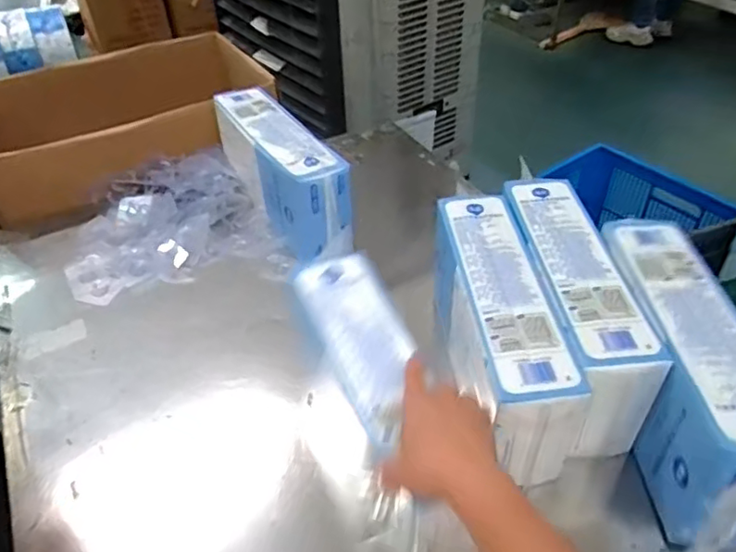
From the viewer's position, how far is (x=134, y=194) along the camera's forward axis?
3.293 ft

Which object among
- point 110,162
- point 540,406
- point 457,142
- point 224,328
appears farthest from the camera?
point 457,142

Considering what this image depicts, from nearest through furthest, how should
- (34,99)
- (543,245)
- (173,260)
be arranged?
(543,245) → (173,260) → (34,99)

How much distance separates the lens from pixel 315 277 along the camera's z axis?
26.04 inches

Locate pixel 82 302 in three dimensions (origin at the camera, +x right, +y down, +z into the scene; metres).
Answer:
(-0.410, 0.038, 0.860)

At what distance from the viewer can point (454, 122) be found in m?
1.460

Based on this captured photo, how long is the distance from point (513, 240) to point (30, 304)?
67.9cm

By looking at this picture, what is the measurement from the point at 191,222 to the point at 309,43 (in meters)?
0.553

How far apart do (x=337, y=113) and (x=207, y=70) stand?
29.6 centimetres

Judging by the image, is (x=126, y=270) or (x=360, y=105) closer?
(x=126, y=270)

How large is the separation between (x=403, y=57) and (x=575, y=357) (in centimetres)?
89.7

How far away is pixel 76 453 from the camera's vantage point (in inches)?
26.89

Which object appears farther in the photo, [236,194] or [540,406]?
[236,194]

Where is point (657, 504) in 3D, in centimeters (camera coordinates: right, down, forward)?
(29.2, 23.0, 60.3)

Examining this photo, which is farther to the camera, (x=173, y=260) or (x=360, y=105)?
(x=360, y=105)

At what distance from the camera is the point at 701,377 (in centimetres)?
53.8

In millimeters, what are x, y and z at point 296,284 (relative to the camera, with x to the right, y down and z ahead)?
(-79, 10, 659)

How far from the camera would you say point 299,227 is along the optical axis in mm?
865

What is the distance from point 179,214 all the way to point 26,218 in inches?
10.63

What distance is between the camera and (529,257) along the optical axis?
0.671 meters

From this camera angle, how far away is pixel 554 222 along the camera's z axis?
28.34 inches

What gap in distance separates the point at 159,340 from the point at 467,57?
3.136ft

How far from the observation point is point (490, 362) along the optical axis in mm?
570
